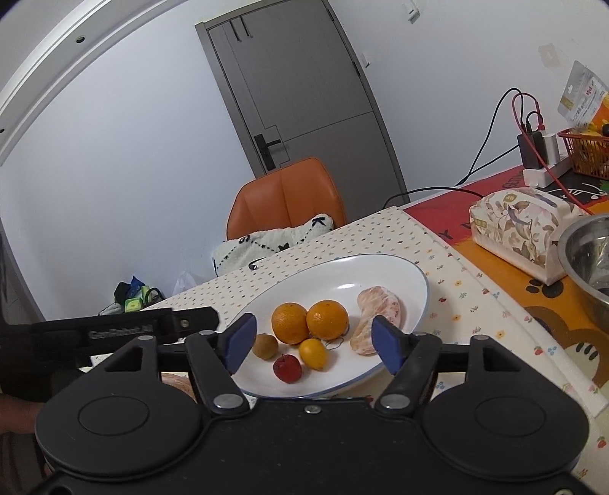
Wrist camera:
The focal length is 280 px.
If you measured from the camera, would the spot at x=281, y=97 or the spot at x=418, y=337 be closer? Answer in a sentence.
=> Measured from the camera, the closer of the spot at x=281, y=97 and the spot at x=418, y=337 is the spot at x=418, y=337.
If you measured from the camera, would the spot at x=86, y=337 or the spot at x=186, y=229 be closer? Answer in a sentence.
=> Measured from the camera, the closer of the spot at x=86, y=337 and the spot at x=186, y=229 is the spot at x=86, y=337.
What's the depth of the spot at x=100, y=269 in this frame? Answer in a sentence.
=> The range from the camera to the spot at x=100, y=269 is 1.82m.
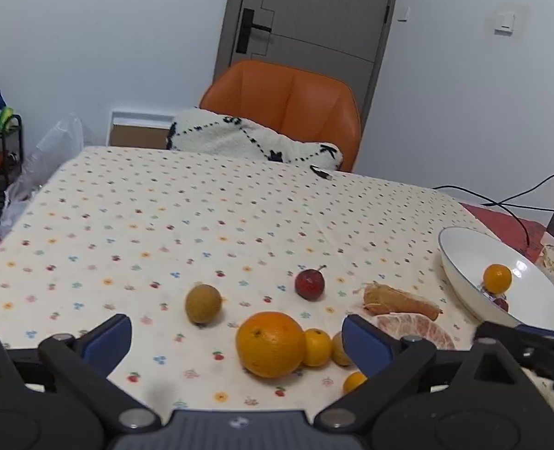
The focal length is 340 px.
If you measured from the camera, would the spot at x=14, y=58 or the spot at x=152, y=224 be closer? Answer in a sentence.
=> Measured from the camera, the closer of the spot at x=14, y=58 and the spot at x=152, y=224 is the spot at x=152, y=224.
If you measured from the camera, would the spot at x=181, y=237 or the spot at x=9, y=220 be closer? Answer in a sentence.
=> Measured from the camera, the closer of the spot at x=181, y=237 and the spot at x=9, y=220 is the spot at x=181, y=237.
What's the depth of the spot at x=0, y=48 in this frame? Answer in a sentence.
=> The range from the camera to the spot at x=0, y=48 is 1.15m.
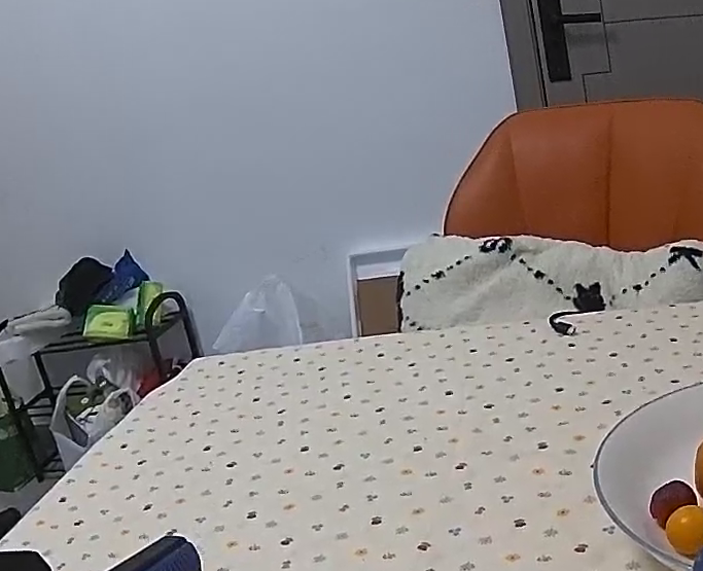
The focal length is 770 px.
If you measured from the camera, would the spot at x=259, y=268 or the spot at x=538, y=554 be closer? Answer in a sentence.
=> Measured from the camera, the closer of the spot at x=259, y=268 and the spot at x=538, y=554 is the spot at x=538, y=554.
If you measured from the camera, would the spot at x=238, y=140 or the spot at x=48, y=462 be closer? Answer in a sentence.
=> Measured from the camera, the closer of the spot at x=238, y=140 and the spot at x=48, y=462 is the spot at x=238, y=140.
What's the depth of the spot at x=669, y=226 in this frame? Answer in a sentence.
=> The range from the camera to the spot at x=669, y=226 is 1.04m.
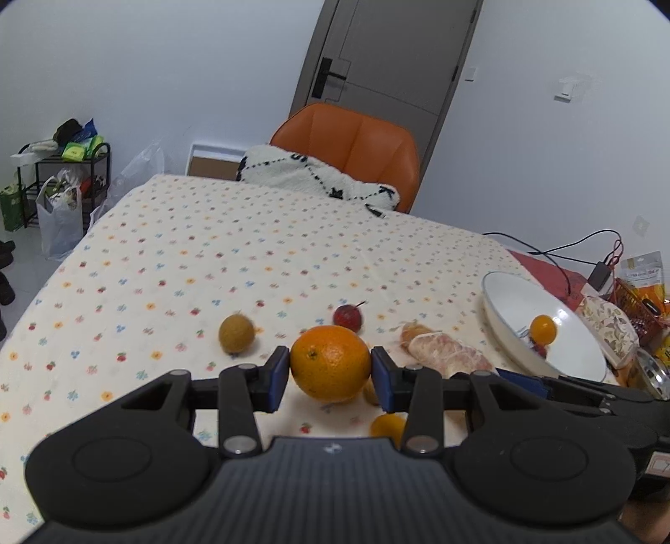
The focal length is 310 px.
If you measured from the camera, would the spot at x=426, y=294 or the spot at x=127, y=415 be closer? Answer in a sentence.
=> Measured from the camera, the closer of the spot at x=426, y=294 and the spot at x=127, y=415 is the spot at x=127, y=415.
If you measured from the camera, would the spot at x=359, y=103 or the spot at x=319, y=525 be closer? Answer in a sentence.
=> Measured from the camera, the closer of the spot at x=359, y=103 and the spot at x=319, y=525 is the spot at x=319, y=525.
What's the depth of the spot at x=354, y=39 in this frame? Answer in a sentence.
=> The range from the camera to the spot at x=354, y=39 is 1.29m.
